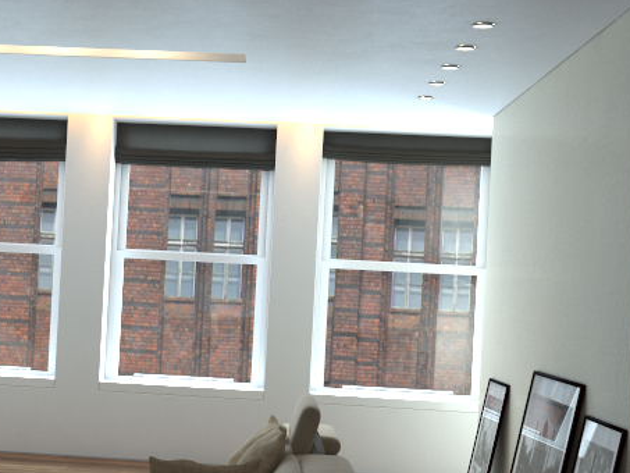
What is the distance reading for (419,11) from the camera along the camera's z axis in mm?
6422

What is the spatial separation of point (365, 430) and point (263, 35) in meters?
4.64

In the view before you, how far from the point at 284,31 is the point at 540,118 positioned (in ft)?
6.64

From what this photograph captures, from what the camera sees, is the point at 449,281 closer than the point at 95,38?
No

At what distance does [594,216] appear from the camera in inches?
262

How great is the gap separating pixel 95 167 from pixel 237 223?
4.52 ft

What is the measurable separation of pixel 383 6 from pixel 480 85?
91.8 inches

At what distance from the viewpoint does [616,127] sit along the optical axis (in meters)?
6.33

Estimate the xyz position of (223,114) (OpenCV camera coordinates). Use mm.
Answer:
(-770, -1016, 10328)

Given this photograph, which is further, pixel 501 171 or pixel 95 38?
pixel 501 171

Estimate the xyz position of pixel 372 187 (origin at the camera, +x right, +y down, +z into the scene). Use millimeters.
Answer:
(501, -439, 11191)

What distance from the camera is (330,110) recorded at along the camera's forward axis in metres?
9.88

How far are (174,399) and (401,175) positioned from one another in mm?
2842

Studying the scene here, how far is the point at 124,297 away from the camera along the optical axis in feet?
36.2

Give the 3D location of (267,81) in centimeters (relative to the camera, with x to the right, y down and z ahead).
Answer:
(-33, -108, 863)

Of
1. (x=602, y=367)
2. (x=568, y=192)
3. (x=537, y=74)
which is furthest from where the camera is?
(x=537, y=74)

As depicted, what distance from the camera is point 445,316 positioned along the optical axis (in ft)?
36.5

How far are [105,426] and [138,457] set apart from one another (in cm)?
40

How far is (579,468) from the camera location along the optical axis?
21.0ft

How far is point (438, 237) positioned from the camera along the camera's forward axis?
441 inches

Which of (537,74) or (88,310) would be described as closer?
(537,74)

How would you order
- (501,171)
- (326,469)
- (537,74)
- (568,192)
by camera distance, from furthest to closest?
(501,171)
(537,74)
(568,192)
(326,469)

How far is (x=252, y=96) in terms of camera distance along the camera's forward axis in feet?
30.6
